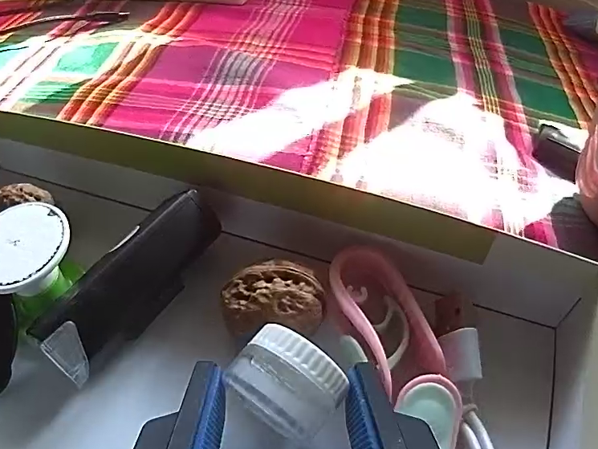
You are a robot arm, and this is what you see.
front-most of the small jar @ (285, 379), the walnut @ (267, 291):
The small jar
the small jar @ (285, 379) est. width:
2.5 cm
